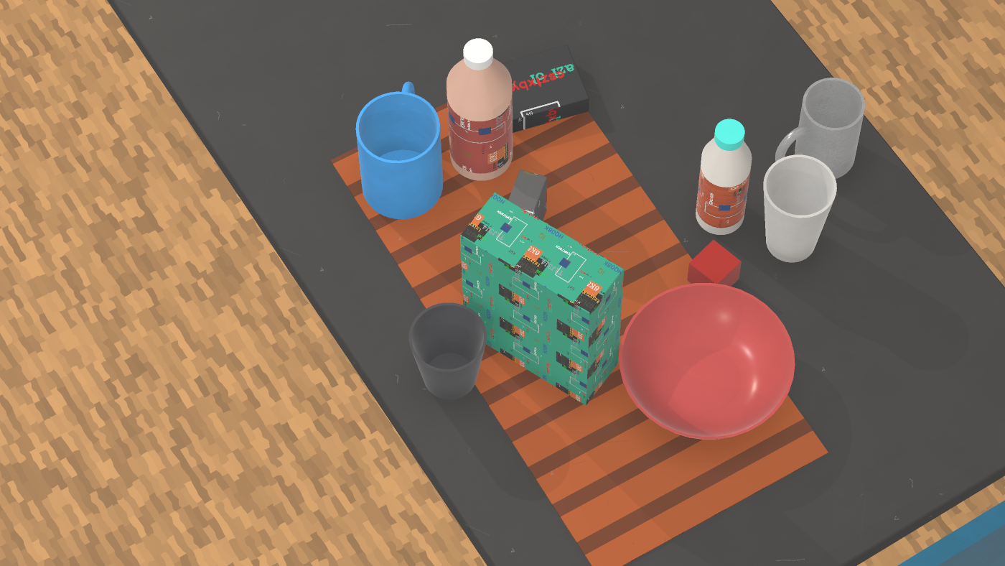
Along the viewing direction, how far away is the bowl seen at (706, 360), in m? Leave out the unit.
2.8
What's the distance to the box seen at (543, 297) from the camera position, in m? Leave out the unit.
2.6
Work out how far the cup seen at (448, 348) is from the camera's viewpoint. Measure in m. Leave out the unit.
2.8
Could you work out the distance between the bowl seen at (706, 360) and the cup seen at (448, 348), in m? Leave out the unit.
0.3
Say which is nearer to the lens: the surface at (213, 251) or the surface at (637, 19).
surface at (637, 19)
